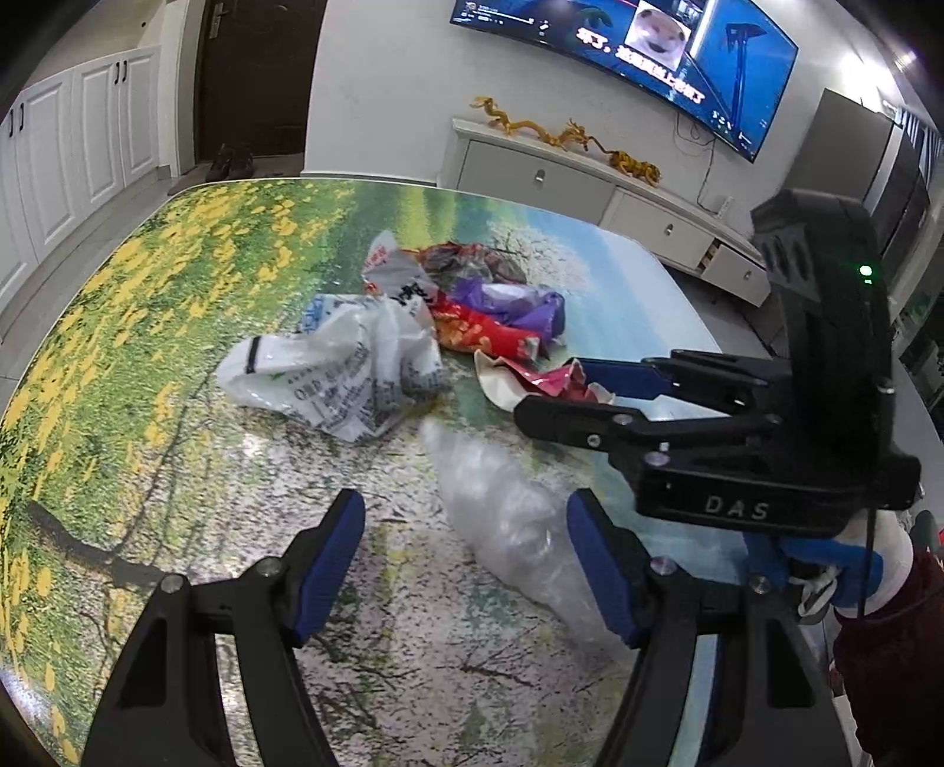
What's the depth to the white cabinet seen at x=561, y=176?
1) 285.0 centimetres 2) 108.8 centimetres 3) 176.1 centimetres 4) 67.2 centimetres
2) 108.8 centimetres
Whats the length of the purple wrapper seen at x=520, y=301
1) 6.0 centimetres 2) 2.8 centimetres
1) 6.0 centimetres
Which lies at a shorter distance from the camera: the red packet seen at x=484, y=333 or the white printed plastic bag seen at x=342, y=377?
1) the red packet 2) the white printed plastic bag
2) the white printed plastic bag
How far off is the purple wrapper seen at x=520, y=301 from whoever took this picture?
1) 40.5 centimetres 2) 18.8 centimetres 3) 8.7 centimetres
2) 18.8 centimetres
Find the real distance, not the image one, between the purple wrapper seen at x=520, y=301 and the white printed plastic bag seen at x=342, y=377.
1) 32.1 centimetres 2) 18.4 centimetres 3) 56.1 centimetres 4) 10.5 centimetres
4) 10.5 centimetres
